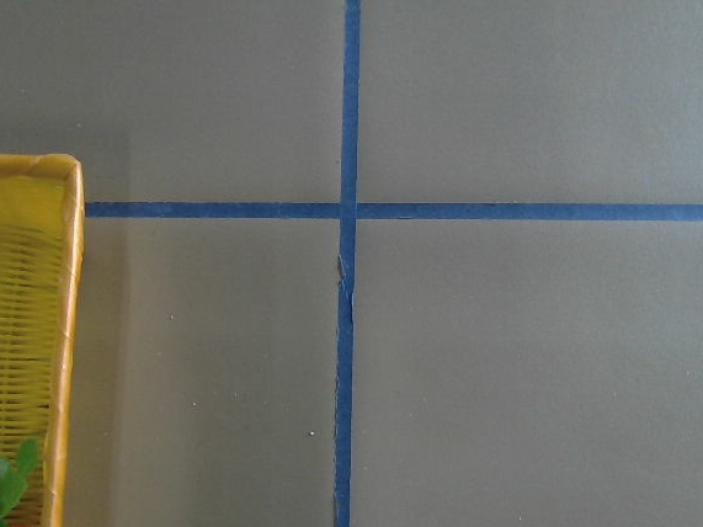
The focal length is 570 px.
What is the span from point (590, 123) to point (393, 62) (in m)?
0.130

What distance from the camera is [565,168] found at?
1.164 feet

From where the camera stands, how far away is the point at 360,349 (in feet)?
1.179

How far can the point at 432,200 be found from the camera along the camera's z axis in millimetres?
361

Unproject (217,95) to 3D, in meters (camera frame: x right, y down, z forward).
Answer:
(-0.088, -0.110, 0.376)

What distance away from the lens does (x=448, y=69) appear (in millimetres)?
364

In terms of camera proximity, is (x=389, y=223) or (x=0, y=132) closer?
(x=389, y=223)

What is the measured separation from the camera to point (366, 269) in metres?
0.362

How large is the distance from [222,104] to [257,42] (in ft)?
0.153

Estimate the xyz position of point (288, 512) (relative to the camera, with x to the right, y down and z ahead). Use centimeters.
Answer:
(-3.9, 15.7, 35.7)

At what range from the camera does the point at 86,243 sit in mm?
376

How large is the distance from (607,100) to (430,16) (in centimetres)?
12.4

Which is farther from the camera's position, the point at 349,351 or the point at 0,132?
the point at 0,132

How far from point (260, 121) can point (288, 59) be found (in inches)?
1.74

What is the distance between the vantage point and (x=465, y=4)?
366 mm

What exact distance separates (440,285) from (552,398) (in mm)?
98

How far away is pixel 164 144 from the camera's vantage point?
37.7cm

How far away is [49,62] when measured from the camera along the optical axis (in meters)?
0.387

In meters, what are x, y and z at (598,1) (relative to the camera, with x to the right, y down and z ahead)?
(0.157, -0.166, 0.359)

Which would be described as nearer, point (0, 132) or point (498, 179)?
point (498, 179)

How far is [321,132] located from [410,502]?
0.241 m
